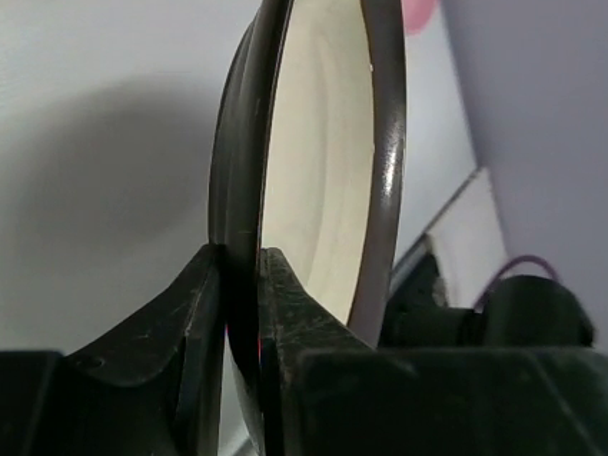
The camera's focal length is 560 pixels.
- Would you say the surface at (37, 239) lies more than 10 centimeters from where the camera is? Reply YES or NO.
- YES
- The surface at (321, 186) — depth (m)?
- 0.242 meters or so.
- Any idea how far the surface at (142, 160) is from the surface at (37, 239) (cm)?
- Best guess: 6.6 centimeters.
